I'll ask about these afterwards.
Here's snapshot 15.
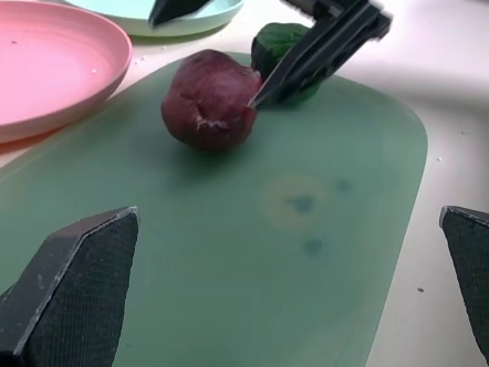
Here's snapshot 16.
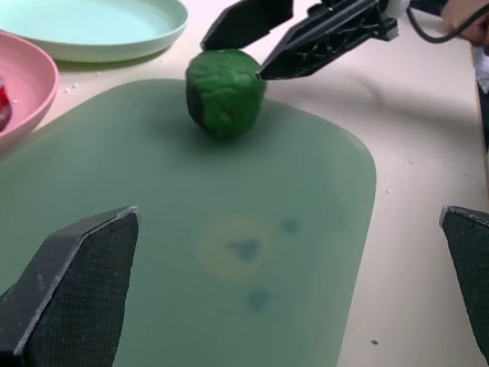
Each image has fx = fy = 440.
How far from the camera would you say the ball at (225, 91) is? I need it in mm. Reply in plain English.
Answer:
Roughly 269 mm.
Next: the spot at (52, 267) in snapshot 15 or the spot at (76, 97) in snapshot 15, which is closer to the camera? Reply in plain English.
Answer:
The spot at (52, 267) in snapshot 15 is closest.
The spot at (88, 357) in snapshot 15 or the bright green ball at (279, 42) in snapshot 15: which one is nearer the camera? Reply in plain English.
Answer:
The spot at (88, 357) in snapshot 15 sits closer.
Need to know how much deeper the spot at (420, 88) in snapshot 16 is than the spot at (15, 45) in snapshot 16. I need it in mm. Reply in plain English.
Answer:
Depth difference is 75 mm.
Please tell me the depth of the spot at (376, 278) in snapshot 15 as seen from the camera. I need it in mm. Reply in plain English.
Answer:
About 203 mm from the camera.
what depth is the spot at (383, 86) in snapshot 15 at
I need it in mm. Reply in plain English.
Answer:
352 mm.
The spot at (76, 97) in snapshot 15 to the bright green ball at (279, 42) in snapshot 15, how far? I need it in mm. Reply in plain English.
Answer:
I get 145 mm.
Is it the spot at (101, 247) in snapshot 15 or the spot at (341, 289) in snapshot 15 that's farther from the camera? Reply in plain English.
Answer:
That would be the spot at (341, 289) in snapshot 15.
